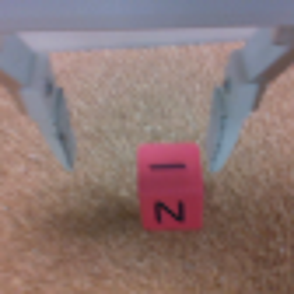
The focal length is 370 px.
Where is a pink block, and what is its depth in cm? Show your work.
Position in the image: (173, 187)
Edges: (169, 145), (169, 229)
Size in pixels = 229 - 145 = 84 px
Actual size ~ 4.8 cm
Distance from the camera = focal length * actual size / size in pixels = 370 * 4.8 / 84 = 21.1 cm
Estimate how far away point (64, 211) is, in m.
0.232
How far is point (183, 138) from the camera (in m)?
0.269
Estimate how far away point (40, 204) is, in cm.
23.6
